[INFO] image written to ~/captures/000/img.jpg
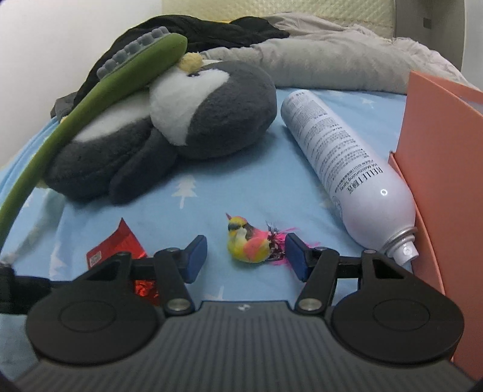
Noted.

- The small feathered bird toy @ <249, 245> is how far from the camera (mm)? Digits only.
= 148
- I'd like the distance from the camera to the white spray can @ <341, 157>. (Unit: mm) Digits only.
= 168
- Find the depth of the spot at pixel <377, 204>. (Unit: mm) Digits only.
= 131
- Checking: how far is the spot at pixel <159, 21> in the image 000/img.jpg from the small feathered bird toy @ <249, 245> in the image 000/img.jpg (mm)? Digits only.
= 569
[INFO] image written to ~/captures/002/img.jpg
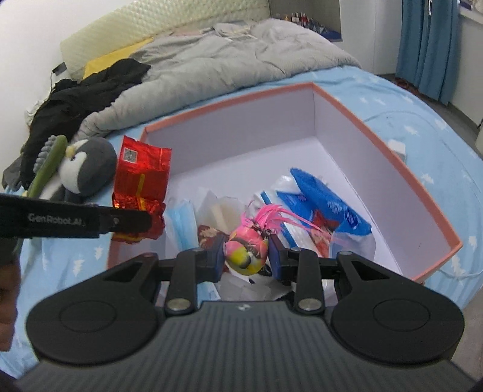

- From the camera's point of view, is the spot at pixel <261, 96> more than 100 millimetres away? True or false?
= True
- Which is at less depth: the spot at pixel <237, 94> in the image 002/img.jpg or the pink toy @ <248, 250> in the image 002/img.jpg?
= pink toy @ <248, 250> in the image 002/img.jpg
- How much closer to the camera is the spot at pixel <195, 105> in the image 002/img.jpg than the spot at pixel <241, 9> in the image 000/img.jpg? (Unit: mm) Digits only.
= 671
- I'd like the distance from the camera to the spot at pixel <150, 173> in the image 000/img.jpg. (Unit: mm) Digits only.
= 216
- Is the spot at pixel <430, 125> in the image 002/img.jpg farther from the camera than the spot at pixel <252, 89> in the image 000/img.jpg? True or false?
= True
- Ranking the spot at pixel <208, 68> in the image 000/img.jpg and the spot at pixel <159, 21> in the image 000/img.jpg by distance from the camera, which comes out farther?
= spot at pixel <159, 21> in the image 000/img.jpg
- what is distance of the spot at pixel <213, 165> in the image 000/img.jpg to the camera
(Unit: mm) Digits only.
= 247
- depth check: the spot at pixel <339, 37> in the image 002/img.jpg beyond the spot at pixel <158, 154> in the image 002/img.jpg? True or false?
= True
